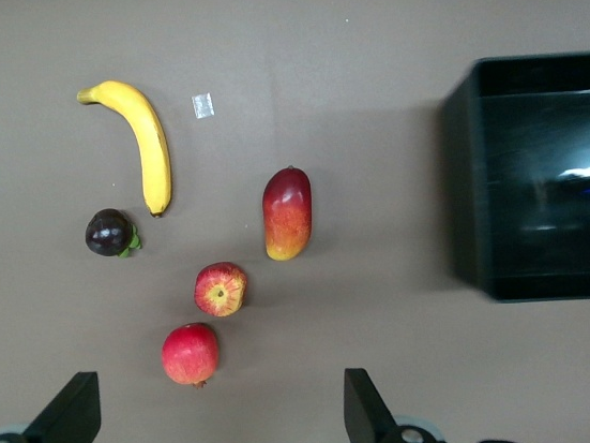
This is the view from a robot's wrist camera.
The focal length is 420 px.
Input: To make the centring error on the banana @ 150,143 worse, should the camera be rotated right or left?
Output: Right
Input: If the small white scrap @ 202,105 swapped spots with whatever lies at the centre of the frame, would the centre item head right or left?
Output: Left
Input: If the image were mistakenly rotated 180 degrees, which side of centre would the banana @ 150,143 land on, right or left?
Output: Right
